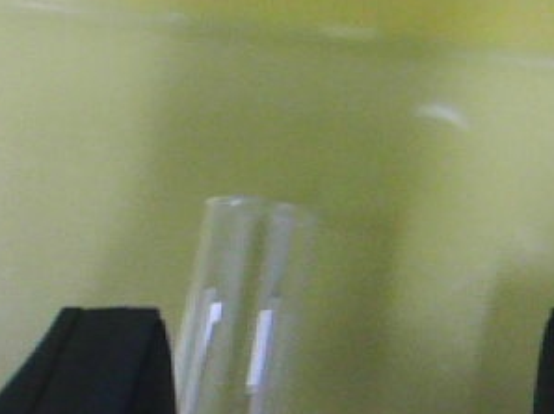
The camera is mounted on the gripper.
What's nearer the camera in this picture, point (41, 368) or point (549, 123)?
point (41, 368)
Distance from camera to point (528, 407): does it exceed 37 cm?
no
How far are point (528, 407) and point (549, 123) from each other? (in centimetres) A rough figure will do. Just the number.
5
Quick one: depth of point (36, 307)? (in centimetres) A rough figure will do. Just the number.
18
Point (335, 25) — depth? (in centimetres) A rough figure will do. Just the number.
17
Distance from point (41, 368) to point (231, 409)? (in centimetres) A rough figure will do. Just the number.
7
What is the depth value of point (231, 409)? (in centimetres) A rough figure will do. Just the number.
17
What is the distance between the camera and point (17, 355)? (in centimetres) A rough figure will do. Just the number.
18
